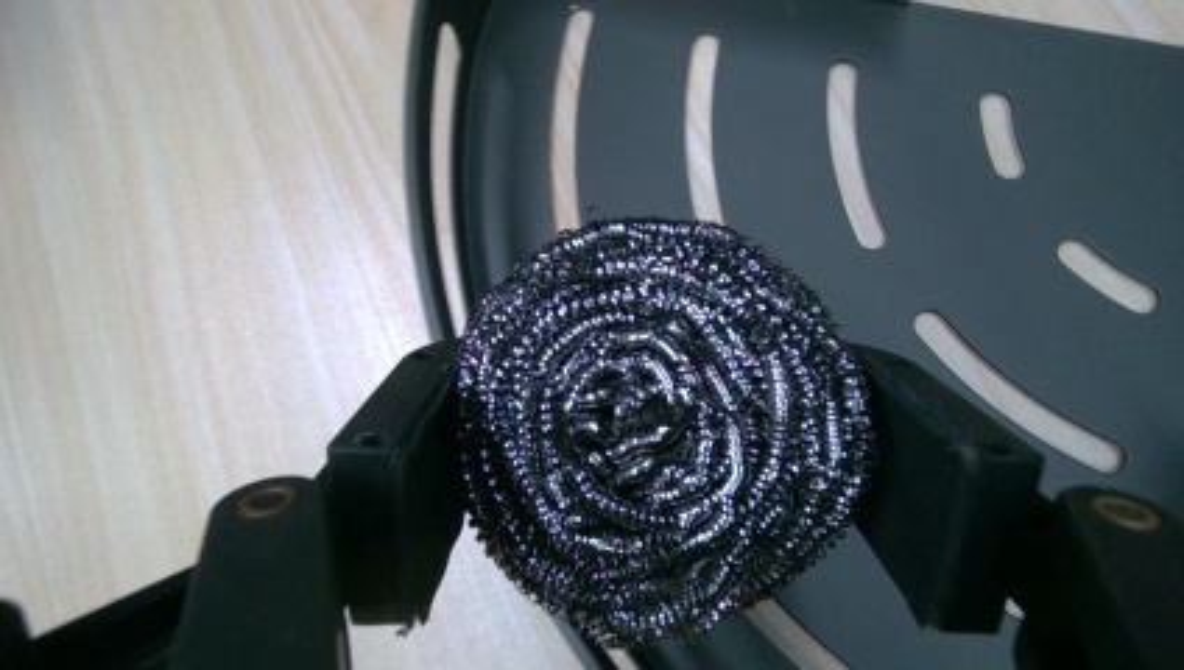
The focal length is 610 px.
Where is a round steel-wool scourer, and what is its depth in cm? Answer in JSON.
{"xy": [668, 425], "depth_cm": 6.8}
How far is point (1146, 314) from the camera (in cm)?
15.0
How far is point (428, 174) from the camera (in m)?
0.188
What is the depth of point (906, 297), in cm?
16.0
